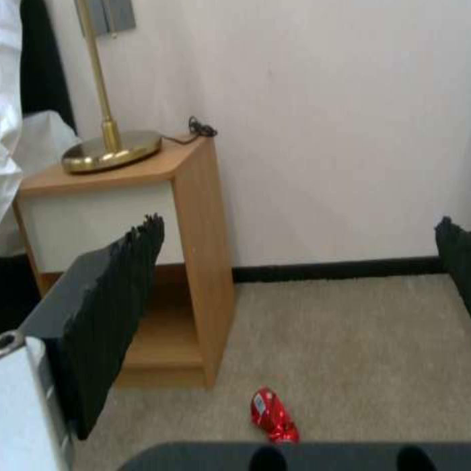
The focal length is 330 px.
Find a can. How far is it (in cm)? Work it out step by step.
Pixel: (274, 416)
Opposite edges: (257, 427), (286, 411)
Apparent size = √((286 − 257)² + (427 − 411)²) = 33 px
True size ≈ 7.1 cm
Distance from the camera = focal length × true size ÷ apparent size = 330 × 7.1 ÷ 33 = 71.0 cm
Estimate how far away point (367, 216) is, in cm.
105.7
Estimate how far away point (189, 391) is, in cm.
83.8
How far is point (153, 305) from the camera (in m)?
1.012
